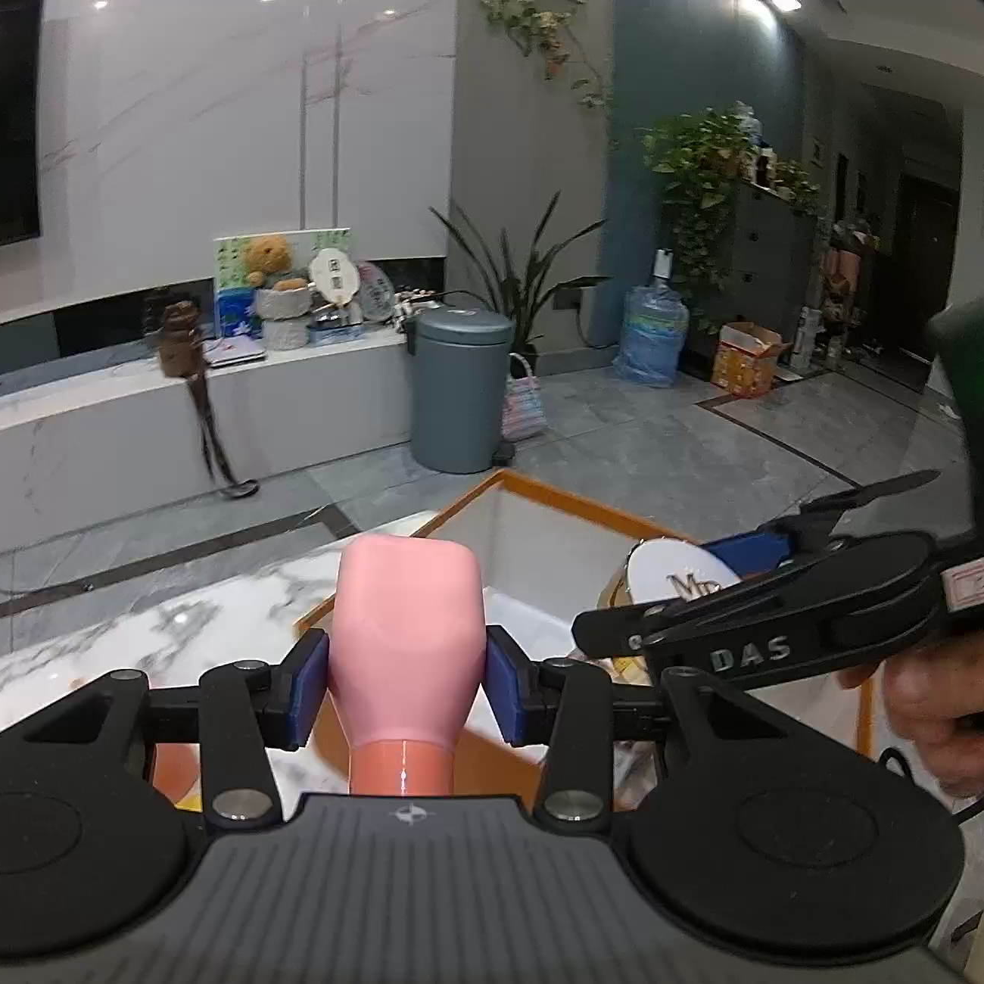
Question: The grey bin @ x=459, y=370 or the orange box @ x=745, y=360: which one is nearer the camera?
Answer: The grey bin.

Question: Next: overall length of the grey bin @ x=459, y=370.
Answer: 0.42 m.

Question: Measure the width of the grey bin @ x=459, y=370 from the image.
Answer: 0.23 m.

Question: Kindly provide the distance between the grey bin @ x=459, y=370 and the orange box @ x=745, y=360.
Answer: 1.57 m.

